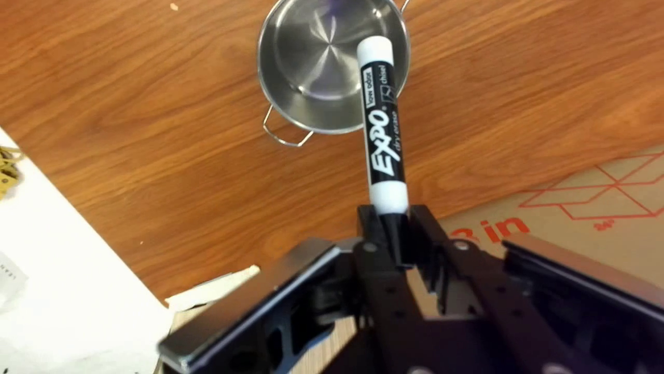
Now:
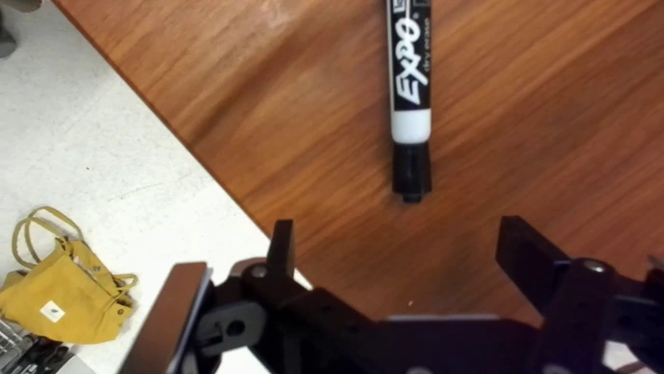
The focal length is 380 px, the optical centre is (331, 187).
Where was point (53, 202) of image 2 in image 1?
out of view
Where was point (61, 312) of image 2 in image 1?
out of view
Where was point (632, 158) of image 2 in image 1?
[246, 195]
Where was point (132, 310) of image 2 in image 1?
[17, 181]
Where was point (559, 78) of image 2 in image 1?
[211, 153]
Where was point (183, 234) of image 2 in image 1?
hidden
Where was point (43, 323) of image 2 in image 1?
out of view
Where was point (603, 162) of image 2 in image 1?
[233, 194]
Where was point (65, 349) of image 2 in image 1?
out of view
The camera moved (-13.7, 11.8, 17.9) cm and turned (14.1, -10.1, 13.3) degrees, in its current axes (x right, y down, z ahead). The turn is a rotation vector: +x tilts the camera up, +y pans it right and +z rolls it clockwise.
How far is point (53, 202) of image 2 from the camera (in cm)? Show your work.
In image 1: out of view, so can't triangulate
Depth by eye ≈ 102.7 cm
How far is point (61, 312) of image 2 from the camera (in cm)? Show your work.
In image 1: out of view, so can't triangulate
Depth by eye ≈ 100.3 cm
